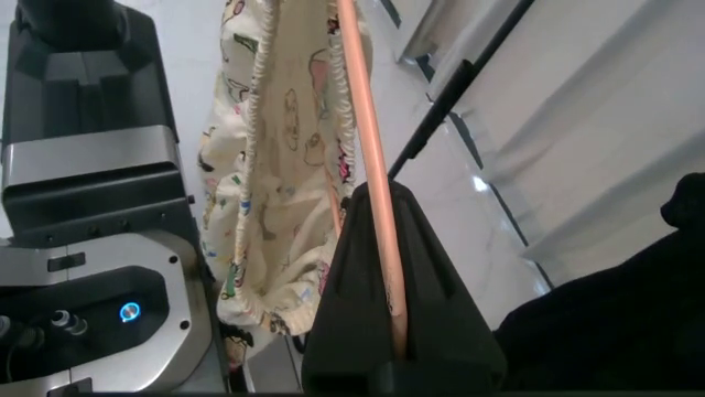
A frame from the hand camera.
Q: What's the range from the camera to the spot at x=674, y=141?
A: Somewhere near 106.6 cm.
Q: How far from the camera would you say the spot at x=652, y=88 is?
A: Its depth is about 109.6 cm.
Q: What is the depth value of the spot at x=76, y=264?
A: Somewhere near 30.8 cm.
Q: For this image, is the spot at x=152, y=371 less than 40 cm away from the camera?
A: Yes.
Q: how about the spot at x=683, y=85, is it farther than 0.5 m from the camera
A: Yes.
